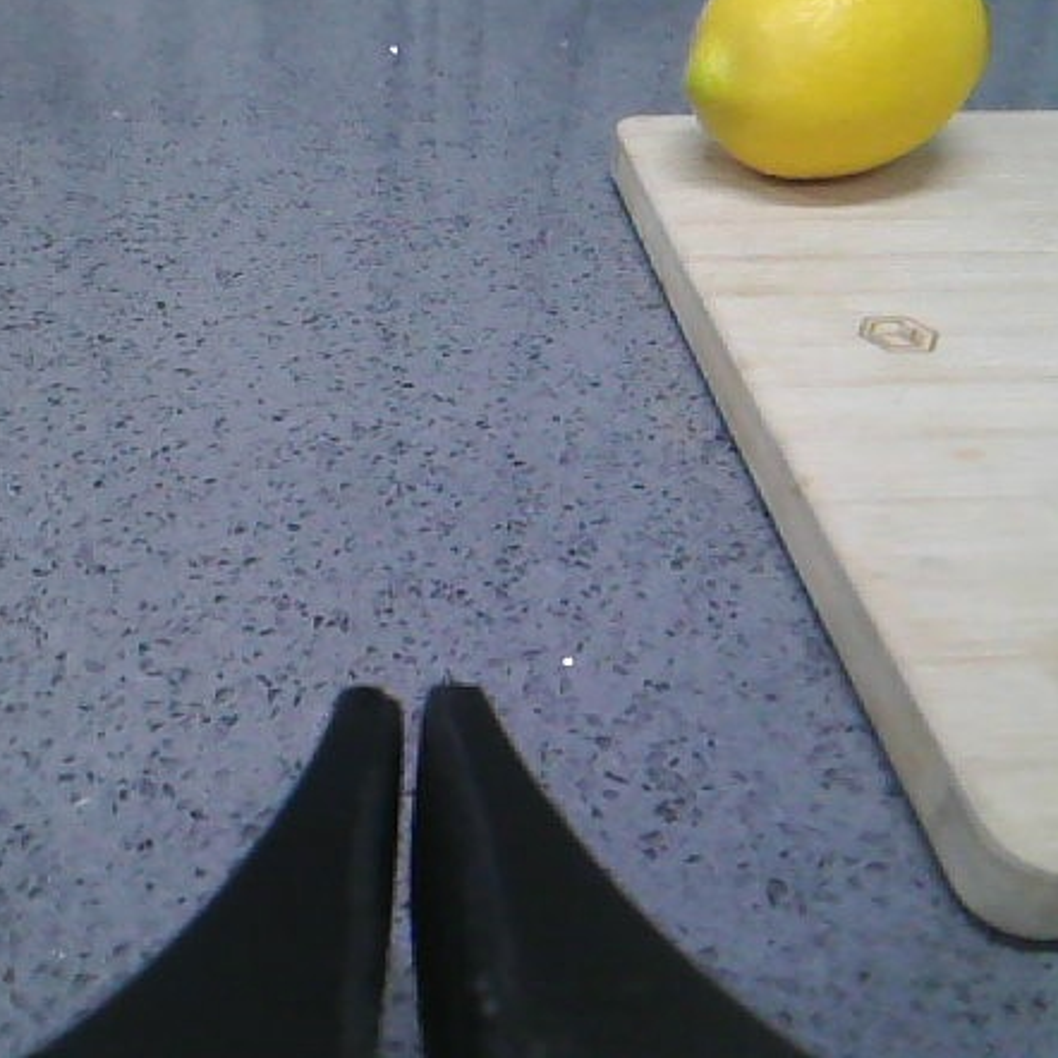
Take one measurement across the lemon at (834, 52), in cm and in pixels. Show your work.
True span ≈ 7.8 cm
Edges: (688, 65), (989, 40)
Span in the image = √((989 - 688)² + (65 - 40)²) = 302 px
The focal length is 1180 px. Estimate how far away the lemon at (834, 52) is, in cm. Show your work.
Distance from the camera = focal length × true span / span in the image = 1180 × 7.8 / 302 = 30.5 cm
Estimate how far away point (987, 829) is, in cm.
16.2
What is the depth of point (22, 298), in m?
0.32
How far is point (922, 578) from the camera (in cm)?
20.3
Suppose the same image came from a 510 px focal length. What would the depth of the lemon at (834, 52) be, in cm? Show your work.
Distance from the camera = focal length × true span / span in the image = 510 × 7.8 / 302 = 13.2 cm
